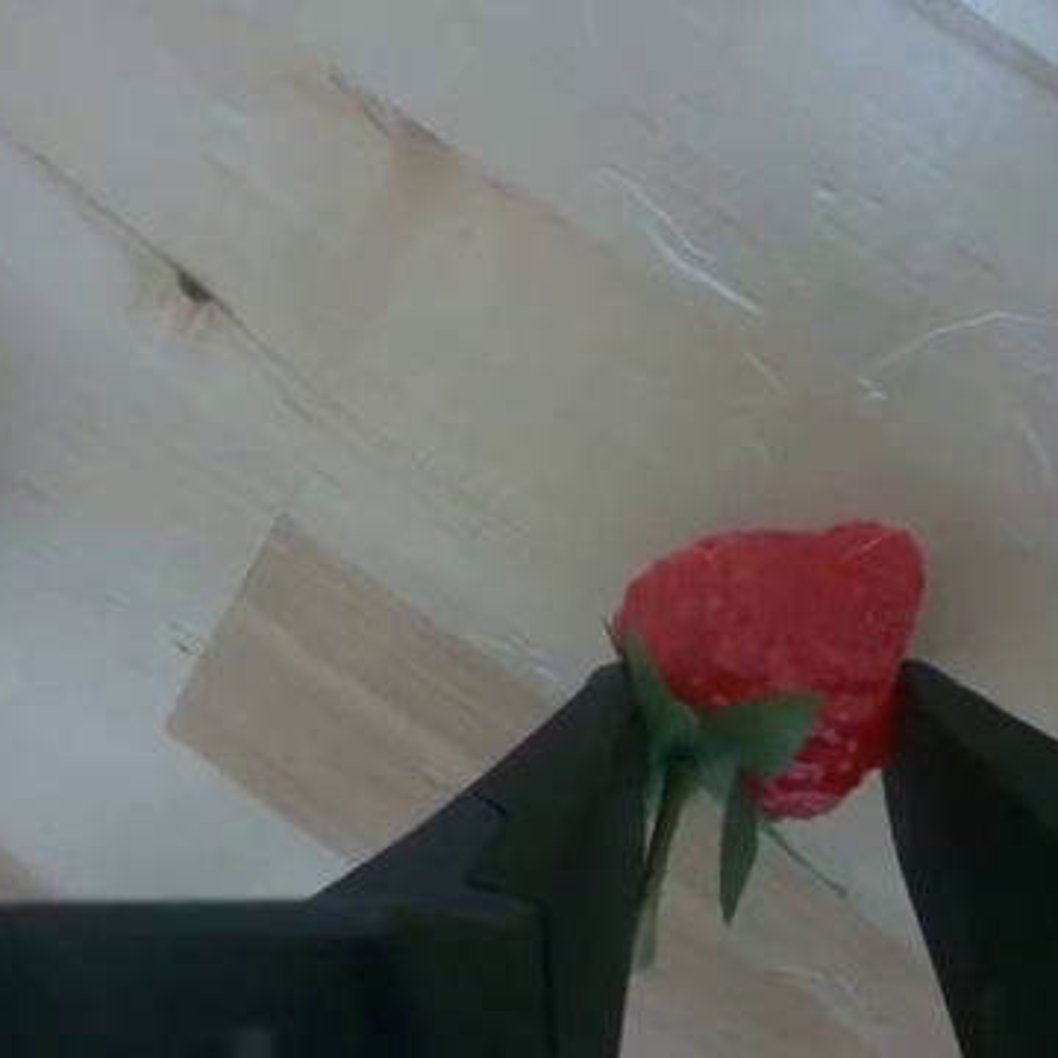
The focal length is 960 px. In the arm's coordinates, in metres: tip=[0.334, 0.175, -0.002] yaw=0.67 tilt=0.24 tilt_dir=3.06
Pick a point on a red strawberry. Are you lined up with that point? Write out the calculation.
Red strawberry: at (780, 653)
Where the gripper would land: (765, 696)
Offset right in the picture: about 0.002 m
Offset up in the picture: about 0.010 m
Picture right, in the arm's axes = (cos(yaw), sin(yaw)) = (cos(0.67), sin(0.67)) = (0.784, 0.621)
Picture up, in the arm's axes = (-sin(yaw), cos(yaw)) = (-0.621, 0.784)
Move = offset right * picture right + offset up * picture up = 0.002 * (0.784, 0.621) + 0.010 * (-0.621, 0.784) = (-0.005, 0.009) m
Goal = tip + move = (0.334, 0.175) + (-0.005, 0.009) = (0.329, 0.184) m
Distance to move = sqrt((-0.005)^2 + 0.009^2) = 0.010 m
Lined up (within 0.02 m)? 0.010 < 0.02, so yes
